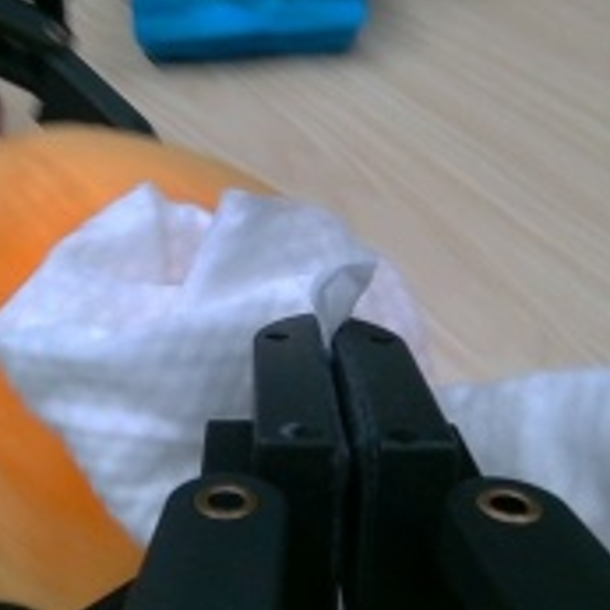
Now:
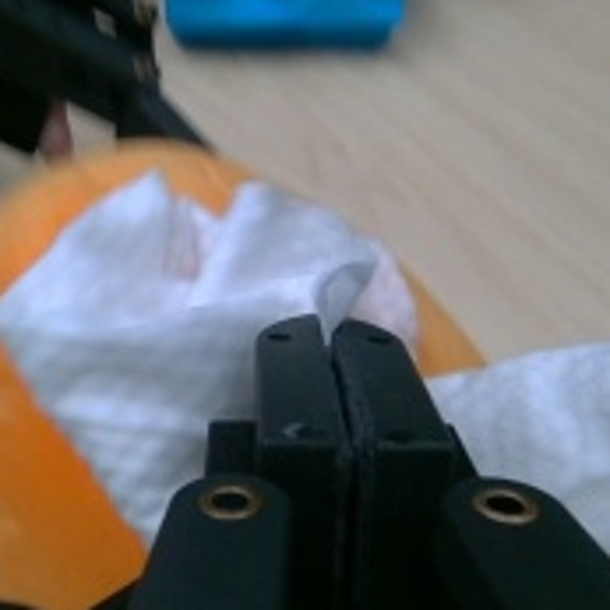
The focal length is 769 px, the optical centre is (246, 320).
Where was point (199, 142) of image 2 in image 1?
[150, 133]
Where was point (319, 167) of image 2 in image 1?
[291, 167]
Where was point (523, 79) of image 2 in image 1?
[491, 70]
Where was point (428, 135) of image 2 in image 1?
[398, 129]
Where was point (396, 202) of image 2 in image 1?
[368, 195]
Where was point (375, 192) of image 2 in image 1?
[347, 186]
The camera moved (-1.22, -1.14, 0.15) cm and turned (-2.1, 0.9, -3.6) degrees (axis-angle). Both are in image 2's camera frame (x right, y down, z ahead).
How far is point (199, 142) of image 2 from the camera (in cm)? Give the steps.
Match in image 1: (150, 133)
Lens distortion: small
Corrected for the turn = (150, 133) rotated by (2.1, -0.9, 3.6) degrees = (150, 96)
Parallax in x = 150 − 199 = -49 px
Pixels from centre = 150 − 246 = -96 px
Depth = (focal length × move right − pixels from centre × move ahead) / parallax = (769 × (-1.22) − (-96) × 0.15) / (-49) = (-938.18 − (-14.4)) / (-49) = -923.78 / (-49) = 18.9 cm
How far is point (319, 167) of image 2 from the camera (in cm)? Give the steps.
Match in image 1: (291, 167)
Lens distortion: small
Corrected for the turn = (291, 167) rotated by (2.1, -0.9, 3.6) degrees = (290, 140)
Parallax in x = 290 − 319 = -29 px
Pixels from centre = 290 − 246 = 44 px
Depth = (focal length × move right − pixels from centre × move ahead) / parallax = (769 × (-1.22) − 44 × 0.15) / (-29) = (-938.18 − 6.6) / (-29) = -944.78 / (-29) = 32.6 cm
